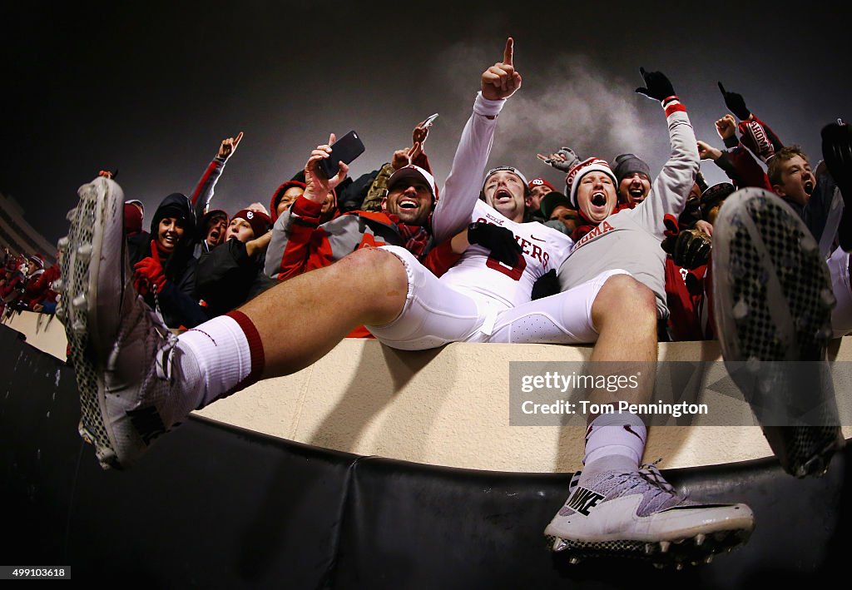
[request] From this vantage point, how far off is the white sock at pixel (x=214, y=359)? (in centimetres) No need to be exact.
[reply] 89 cm
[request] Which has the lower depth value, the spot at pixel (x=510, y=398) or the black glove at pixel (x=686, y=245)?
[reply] the spot at pixel (x=510, y=398)
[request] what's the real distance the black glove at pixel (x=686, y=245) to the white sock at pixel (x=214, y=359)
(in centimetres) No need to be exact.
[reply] 109 cm
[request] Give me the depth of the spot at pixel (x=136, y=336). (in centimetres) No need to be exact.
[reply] 82 cm
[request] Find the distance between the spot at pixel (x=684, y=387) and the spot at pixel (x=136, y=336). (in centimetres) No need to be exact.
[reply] 93 cm
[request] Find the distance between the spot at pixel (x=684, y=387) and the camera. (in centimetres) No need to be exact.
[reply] 127 cm
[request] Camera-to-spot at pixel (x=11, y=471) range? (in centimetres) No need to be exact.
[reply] 124 cm
